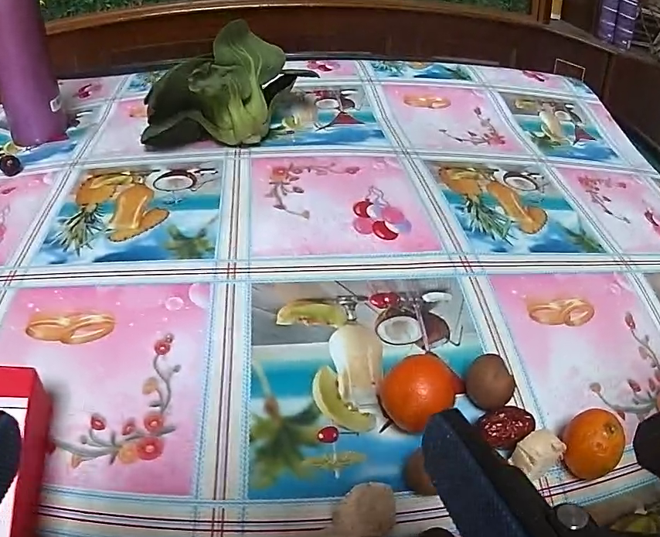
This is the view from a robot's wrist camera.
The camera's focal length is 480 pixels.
brown kiwi-like fruit pixel:
(491, 381)
the purple bottle at (14, 41) range from camera (centimetres):
32.8
sensor-to-point (594, 159) distance (centimetres):
44.8
point (42, 137) or point (440, 24) in front:
point (42, 137)
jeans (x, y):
jeans not found
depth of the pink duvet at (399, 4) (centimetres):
not in the image
